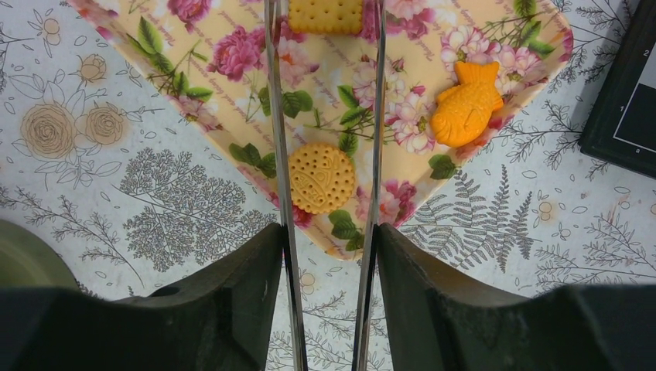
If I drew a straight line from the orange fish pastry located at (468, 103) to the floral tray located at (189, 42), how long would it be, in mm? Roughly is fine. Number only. 187
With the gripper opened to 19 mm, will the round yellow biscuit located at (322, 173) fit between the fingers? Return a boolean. false
